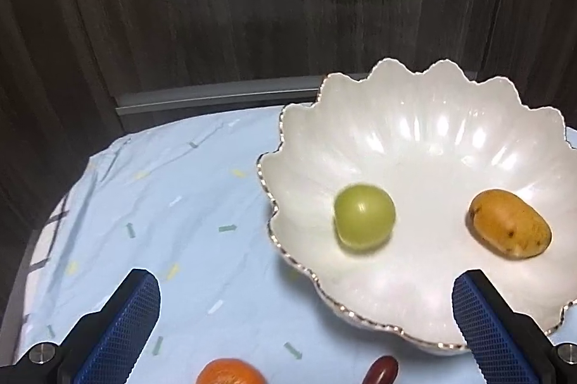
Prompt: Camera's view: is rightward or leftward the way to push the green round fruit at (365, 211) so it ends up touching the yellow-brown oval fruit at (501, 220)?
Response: rightward

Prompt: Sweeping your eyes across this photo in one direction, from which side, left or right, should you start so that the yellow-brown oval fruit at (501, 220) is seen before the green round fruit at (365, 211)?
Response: right

